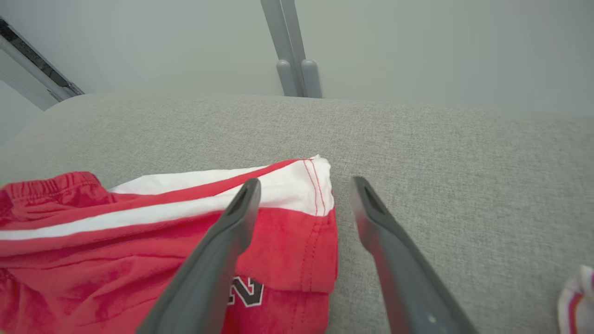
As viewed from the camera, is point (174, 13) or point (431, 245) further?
point (174, 13)

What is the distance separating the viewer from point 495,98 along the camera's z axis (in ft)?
1.597

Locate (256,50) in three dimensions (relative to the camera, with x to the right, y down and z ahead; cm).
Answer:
(-10.6, -29.7, 58.1)

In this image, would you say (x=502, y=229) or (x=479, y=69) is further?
(x=479, y=69)

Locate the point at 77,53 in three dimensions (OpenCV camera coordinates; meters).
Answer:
(-0.808, -0.416, 0.794)

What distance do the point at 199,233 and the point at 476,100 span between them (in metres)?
0.615

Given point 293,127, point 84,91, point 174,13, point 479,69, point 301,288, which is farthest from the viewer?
point 84,91

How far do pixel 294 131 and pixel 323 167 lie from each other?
0.323ft

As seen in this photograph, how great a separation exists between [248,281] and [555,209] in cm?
20.3

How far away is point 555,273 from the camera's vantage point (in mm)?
123

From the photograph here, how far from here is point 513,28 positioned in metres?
0.379

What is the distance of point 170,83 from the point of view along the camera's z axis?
0.787 metres

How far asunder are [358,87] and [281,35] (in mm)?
223

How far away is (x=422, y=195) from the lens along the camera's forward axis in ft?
0.548

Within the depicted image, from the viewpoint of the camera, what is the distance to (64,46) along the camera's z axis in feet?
2.564

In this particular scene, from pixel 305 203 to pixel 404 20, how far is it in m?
0.457

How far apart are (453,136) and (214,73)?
675 millimetres

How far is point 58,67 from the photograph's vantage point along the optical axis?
0.899m

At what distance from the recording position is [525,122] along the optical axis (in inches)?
7.79

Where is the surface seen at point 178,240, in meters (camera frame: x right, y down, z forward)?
(-0.074, 0.045, 0.141)

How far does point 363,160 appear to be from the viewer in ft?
0.646

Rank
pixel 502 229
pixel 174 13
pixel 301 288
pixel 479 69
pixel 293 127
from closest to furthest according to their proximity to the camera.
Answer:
pixel 301 288, pixel 502 229, pixel 293 127, pixel 479 69, pixel 174 13

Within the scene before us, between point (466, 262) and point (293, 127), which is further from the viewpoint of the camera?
point (293, 127)
